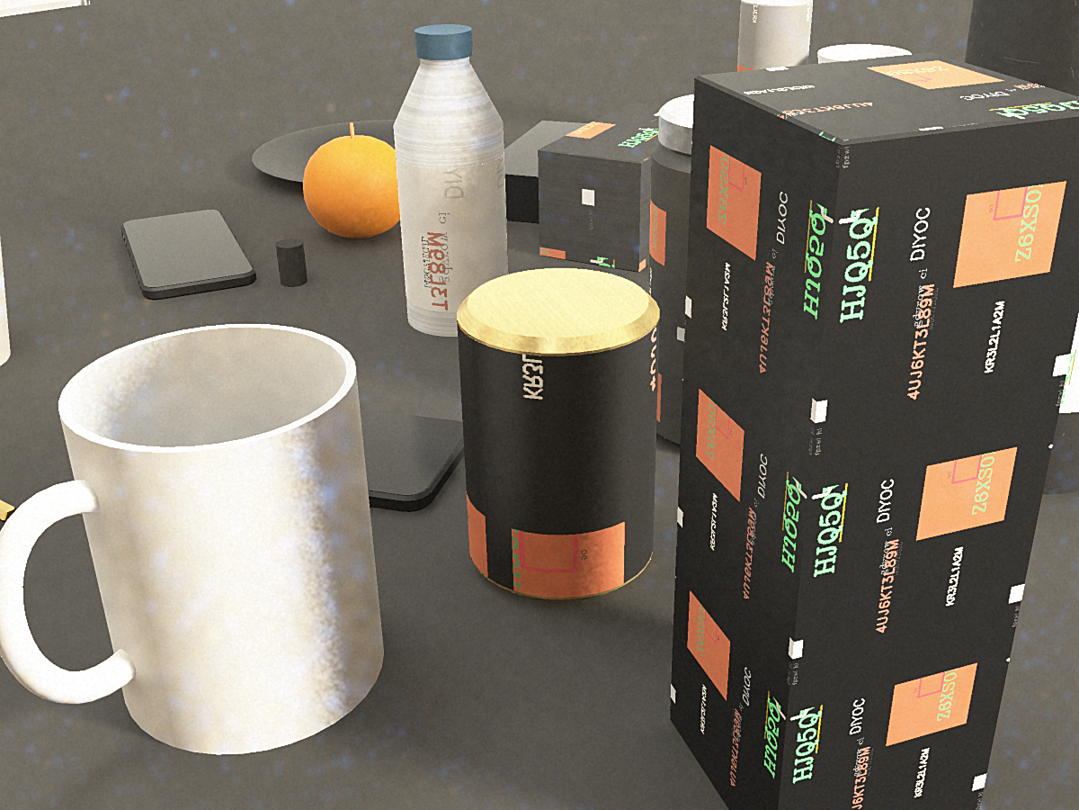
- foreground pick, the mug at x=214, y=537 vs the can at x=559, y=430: mug
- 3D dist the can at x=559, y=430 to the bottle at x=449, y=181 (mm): 260
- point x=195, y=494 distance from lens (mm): 346
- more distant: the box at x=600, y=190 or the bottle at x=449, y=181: box
